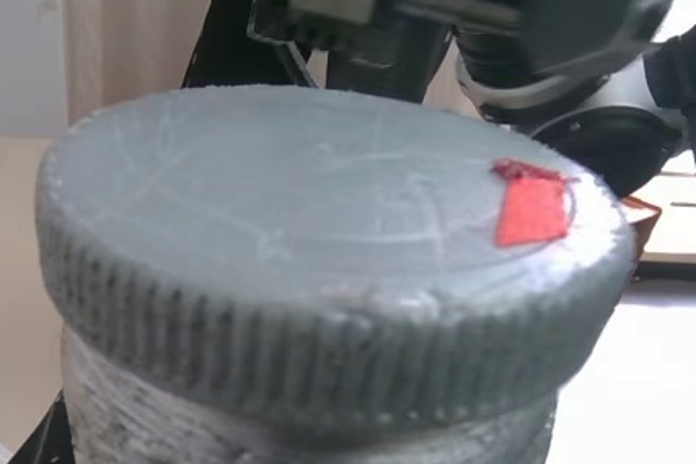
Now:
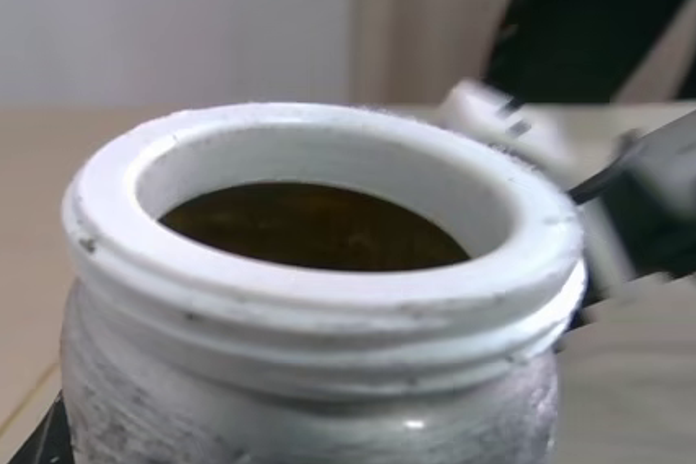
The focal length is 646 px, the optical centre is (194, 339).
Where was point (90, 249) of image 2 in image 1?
moved
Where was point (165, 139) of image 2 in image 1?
moved
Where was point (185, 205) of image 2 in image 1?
moved
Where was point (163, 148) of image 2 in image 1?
moved
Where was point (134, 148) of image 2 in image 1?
moved
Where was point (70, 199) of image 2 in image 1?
moved
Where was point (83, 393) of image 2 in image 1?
on the gripper
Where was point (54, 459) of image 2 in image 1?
on the gripper
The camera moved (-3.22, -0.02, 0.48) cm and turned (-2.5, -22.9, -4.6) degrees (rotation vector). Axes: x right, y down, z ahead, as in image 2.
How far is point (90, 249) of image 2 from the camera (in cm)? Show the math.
Same point in image 1: it moved, so can't triangulate
Estimated depth ≈ 5.4 cm
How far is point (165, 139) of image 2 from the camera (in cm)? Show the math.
Same point in image 1: it moved, so can't triangulate
Estimated depth ≈ 6.2 cm
